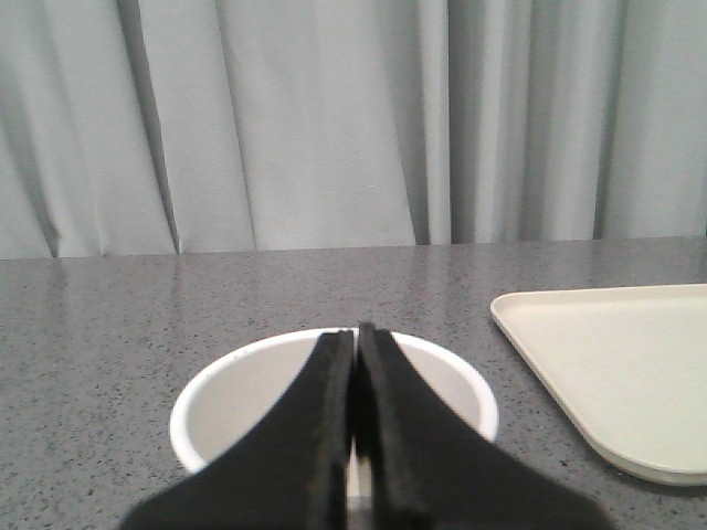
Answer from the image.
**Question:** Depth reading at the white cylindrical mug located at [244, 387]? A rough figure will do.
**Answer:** Roughly 19 cm from the viewpoint.

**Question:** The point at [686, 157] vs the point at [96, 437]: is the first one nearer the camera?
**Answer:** nope

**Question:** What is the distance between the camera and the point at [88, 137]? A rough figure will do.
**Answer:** About 58 cm from the camera.

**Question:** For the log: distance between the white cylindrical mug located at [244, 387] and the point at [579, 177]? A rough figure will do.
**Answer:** About 55 cm.

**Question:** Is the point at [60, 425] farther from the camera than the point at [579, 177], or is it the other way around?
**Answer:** I'd go with the point at [579, 177].

